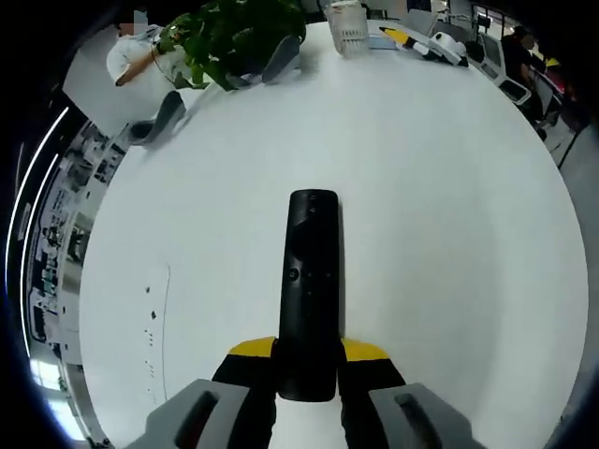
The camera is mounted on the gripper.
Which sits closer to the camera, the white worktop at pixel column 439, row 206 or point column 214, row 267, in this frame? Answer in a sentence.
Answer:
The white worktop at pixel column 439, row 206 is closest.
Need the closer of point column 262, row 309 and the slim black remote control at pixel column 312, row 286 to the camera. Reply in plain English.
Answer:
Should be the slim black remote control at pixel column 312, row 286.
Tell me which of point column 377, row 304 and point column 338, row 133 sits nearer to the lens. Answer in a sentence.
Answer:
Point column 377, row 304 is closer to the camera.
depth of point column 321, row 146
Roughly is fine. Answer in a sentence.
Answer:
I'd estimate 19 cm.
